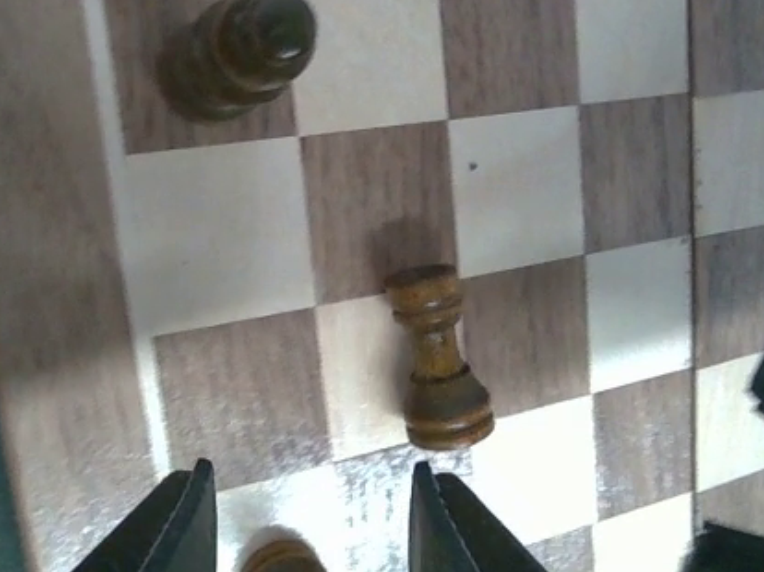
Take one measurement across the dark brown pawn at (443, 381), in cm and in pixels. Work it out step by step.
Actual size ≈ 3.3 cm
Opposite edges: (427, 267), (453, 448)
Apparent size = √((453 − 427)² + (448 − 267)²) = 183 px
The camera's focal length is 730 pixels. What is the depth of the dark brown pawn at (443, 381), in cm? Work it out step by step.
Distance = focal length × actual size ÷ apparent size = 730 × 3.3 ÷ 183 = 13.2 cm
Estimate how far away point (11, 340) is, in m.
0.12
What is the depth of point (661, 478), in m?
0.17
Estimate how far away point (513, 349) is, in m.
0.15
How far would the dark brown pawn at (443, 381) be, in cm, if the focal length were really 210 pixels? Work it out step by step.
Distance = focal length × actual size ÷ apparent size = 210 × 3.3 ÷ 183 = 3.8 cm
